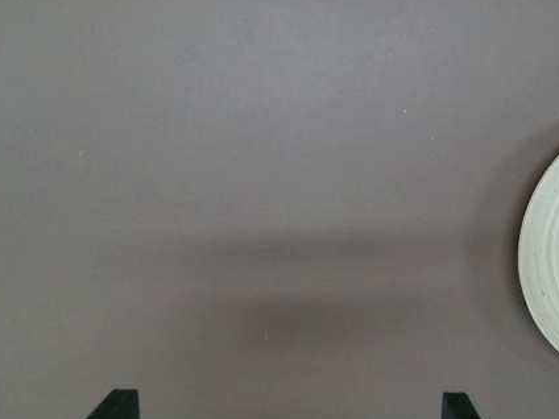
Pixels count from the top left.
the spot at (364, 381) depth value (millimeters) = 568
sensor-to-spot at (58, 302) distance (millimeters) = 584
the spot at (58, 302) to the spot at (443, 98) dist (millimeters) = 471
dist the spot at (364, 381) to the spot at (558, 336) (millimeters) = 215
